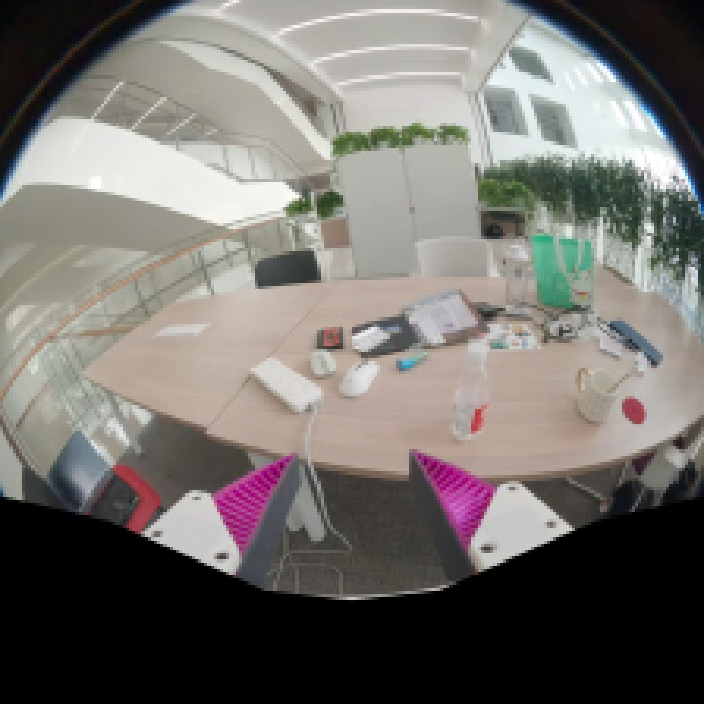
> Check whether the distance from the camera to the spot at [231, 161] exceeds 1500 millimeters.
Yes
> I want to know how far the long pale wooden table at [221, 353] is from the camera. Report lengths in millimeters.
About 849 millimeters
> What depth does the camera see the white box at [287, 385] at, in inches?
About 23.8 inches
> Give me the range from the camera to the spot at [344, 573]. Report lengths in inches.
About 37.6 inches
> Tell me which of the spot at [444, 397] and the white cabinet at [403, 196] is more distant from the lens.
The white cabinet at [403, 196]
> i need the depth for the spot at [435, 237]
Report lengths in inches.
About 113.3 inches
